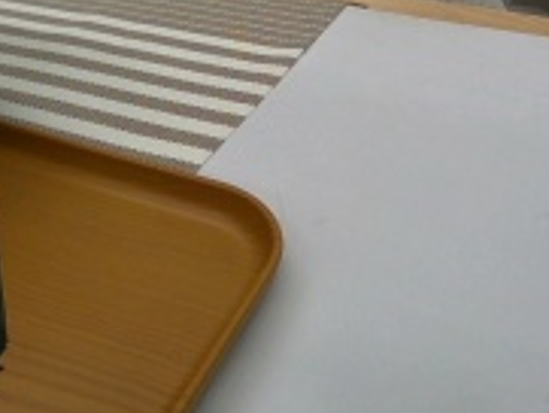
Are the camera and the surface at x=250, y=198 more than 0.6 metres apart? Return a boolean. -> False
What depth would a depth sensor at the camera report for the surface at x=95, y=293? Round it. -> About 0.21 metres.
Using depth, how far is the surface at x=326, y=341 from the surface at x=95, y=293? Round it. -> About 0.07 metres.
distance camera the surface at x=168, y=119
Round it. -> About 0.30 metres.
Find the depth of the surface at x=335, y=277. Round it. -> About 0.22 metres.
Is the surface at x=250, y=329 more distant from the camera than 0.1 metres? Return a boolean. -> True
